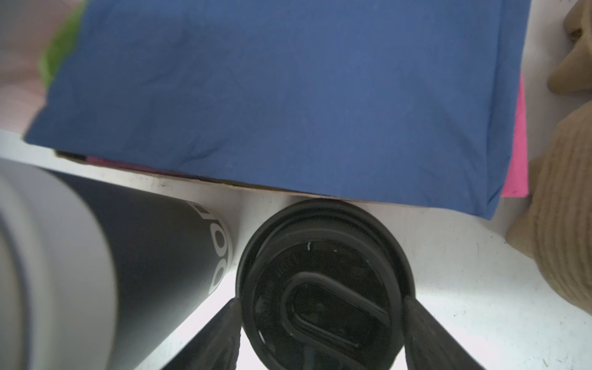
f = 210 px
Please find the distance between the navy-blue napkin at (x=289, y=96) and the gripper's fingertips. Approx. 9.4 cm.
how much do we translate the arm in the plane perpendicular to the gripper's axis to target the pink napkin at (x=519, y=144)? Right 8.9 cm and up 6.5 cm.
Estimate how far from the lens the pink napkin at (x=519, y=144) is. Approx. 9.1 cm.
